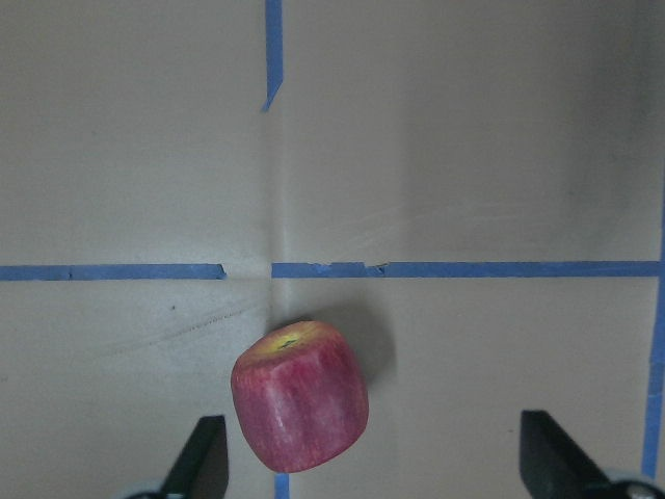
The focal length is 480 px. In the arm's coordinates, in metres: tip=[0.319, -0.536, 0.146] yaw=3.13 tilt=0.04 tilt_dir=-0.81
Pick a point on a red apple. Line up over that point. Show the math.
Red apple: pixel (298, 390)
Spot straight below the gripper: (361, 320)
Gap right in the picture ≈ -0.035 m
Gap up in the picture ≈ -0.023 m
Picture right, in the arm's axes = (cos(yaw), sin(yaw)) = (cos(3.13), sin(3.13)) = (-1.000, 0.012)
Picture up, in the arm's axes = (-sin(yaw), cos(yaw)) = (-0.012, -1.000)
Move = gap right * picture right + gap up * picture up = -0.035 * (-1.000, 0.012) + (-0.023) * (-0.012, -1.000) = (0.035, 0.023) m
New position = tip + move = (0.319, -0.536) + (0.035, 0.023) = (0.354, -0.513) m
Distance to move = sqrt(0.035^2 + 0.023^2) = 0.042 m
Lined up already (within 0.02 m)? 0.042 >= 0.02, so no
